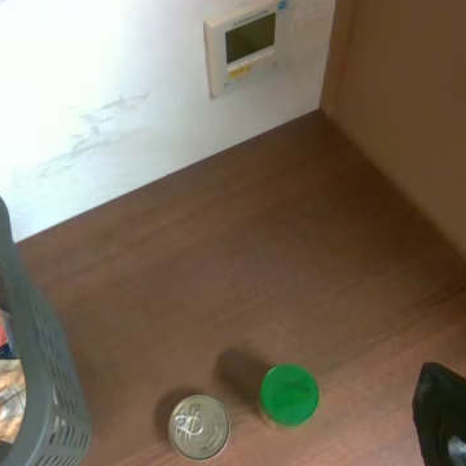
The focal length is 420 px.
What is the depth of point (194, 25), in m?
0.553
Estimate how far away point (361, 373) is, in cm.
56.0
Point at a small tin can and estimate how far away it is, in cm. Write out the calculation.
Location: (198, 421)
Edge pixels: (168, 427), (229, 427)
Size in pixels = 229 - 168 = 61 px
Actual size ≈ 7.5 cm
Depth = focal length · actual size / size in pixels = 420 · 7.5 / 61 = 51.6 cm
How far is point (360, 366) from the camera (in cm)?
56.4
